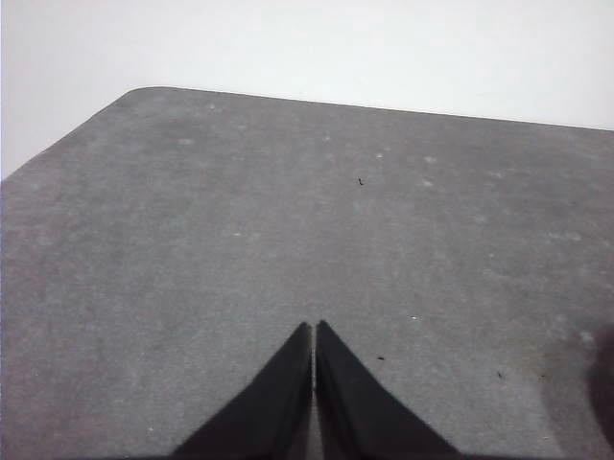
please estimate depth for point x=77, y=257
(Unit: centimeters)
32.2 cm

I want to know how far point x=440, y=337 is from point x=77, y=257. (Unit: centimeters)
26.5 cm

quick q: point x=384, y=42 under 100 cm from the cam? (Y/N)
Y

